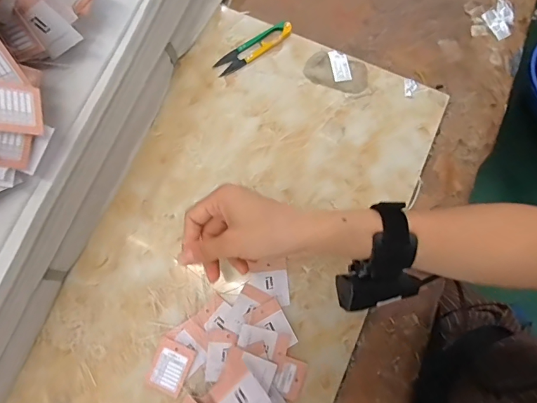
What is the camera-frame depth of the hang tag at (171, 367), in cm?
39.7
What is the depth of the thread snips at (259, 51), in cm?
46.7
